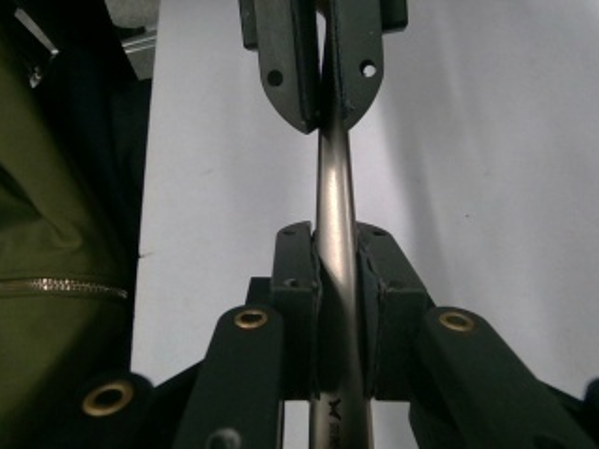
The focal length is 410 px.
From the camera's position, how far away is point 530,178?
149 millimetres

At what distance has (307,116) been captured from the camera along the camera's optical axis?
3.47 inches

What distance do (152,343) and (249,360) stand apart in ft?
0.372

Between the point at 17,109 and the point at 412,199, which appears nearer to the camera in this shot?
the point at 412,199

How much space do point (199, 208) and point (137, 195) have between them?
4.12 inches

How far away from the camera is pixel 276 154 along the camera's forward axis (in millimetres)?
175

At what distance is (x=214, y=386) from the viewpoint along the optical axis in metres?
0.049

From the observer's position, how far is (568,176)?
0.146 metres

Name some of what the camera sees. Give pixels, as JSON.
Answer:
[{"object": "slim silvery metal utensil handle", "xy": [337, 178]}]

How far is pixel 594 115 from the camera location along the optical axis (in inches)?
6.03

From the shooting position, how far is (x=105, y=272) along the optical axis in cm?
21.8

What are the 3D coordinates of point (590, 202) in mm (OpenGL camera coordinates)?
(100, 7, -141)

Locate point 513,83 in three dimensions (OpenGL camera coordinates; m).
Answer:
(0.086, 0.057, -0.165)

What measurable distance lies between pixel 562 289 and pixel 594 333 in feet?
0.050

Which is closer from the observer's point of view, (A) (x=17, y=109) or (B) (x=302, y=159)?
(B) (x=302, y=159)

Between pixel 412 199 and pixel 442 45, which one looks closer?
pixel 412 199

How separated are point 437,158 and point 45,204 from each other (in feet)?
0.644

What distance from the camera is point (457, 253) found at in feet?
0.471
